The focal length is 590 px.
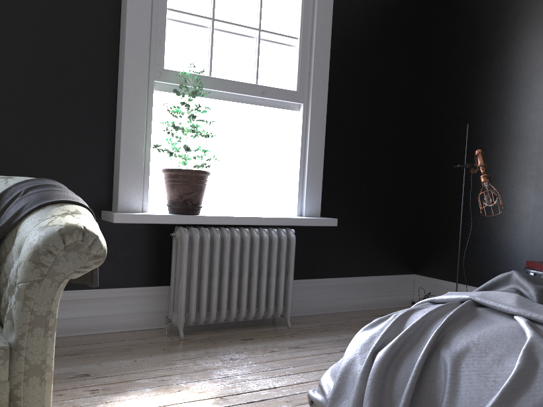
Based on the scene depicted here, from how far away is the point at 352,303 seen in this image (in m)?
5.66

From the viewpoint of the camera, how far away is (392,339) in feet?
8.46

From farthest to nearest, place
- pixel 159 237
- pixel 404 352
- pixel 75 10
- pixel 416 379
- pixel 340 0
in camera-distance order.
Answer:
pixel 340 0, pixel 159 237, pixel 75 10, pixel 404 352, pixel 416 379

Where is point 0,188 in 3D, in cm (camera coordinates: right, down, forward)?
(-144, -8, 315)

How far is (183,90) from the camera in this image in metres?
4.60

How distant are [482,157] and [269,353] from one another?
89.2 inches

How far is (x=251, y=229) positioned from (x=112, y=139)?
127cm

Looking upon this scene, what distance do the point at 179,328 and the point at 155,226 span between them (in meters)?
0.82

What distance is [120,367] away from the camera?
11.8 feet

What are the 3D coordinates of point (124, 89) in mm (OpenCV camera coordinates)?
(-1060, -825, 4267)

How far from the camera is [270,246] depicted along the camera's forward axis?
481 cm

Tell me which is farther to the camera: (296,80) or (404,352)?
(296,80)

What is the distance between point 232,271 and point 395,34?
2948 mm

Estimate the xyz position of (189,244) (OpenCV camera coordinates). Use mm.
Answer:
(-618, 311, 4451)

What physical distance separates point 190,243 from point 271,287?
783mm

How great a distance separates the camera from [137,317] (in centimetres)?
452

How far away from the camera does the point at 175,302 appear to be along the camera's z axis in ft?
14.5

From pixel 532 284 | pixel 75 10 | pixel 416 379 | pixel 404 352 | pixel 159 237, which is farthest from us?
pixel 159 237

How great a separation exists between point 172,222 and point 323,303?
183 centimetres

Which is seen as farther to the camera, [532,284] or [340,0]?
[340,0]

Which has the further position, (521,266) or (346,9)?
(346,9)

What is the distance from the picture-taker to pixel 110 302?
174 inches

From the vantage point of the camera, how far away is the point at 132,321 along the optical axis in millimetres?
4493
